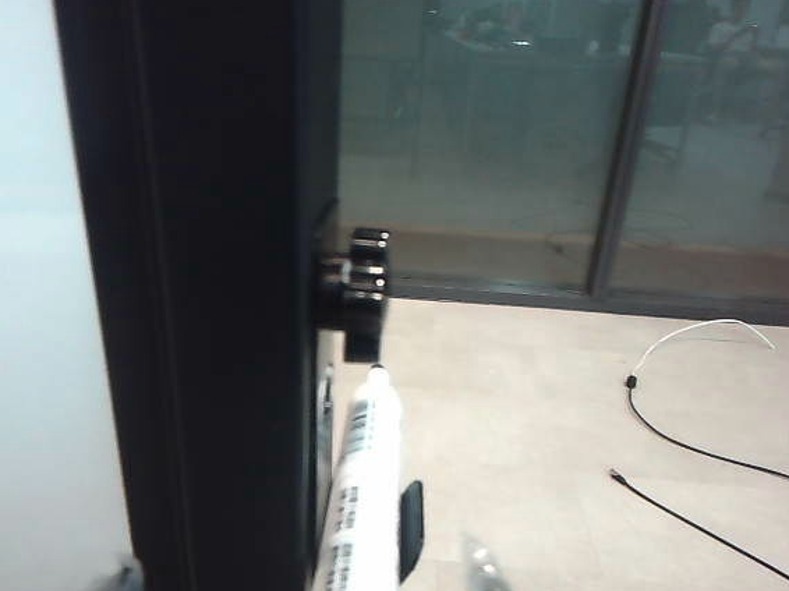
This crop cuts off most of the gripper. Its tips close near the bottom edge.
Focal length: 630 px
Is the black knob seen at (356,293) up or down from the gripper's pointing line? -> up
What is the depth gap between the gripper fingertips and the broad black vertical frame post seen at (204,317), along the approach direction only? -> about 0.5 in
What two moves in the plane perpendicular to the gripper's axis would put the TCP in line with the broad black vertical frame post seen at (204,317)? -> left: 0.5 in and up: 1.5 in
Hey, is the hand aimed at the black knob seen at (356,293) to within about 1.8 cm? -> no
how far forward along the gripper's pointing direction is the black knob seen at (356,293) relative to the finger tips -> about 0.8 in
